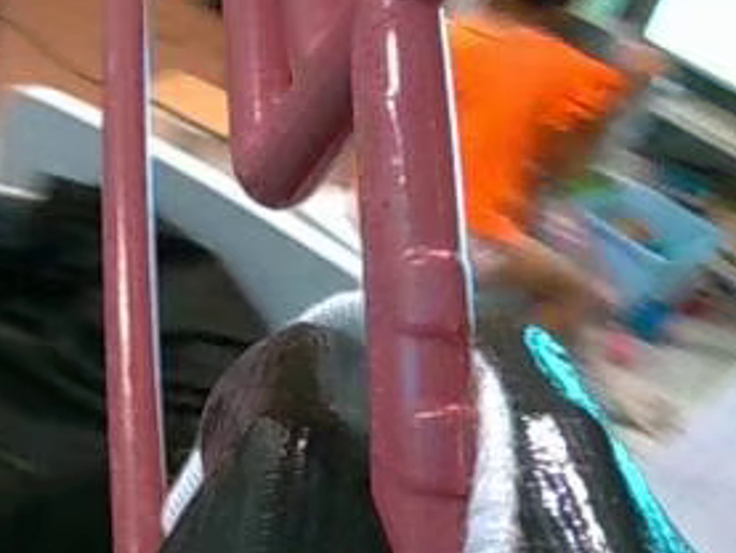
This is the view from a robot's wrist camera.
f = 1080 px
depth of the spot at [357, 67]: 77 millimeters
sensor-to-spot at [479, 394] distance: 70 millimeters
the spot at [261, 51] range from camera: 97 millimeters
the spot at [357, 67] ↔ the spot at [14, 131] distance: 889 millimeters
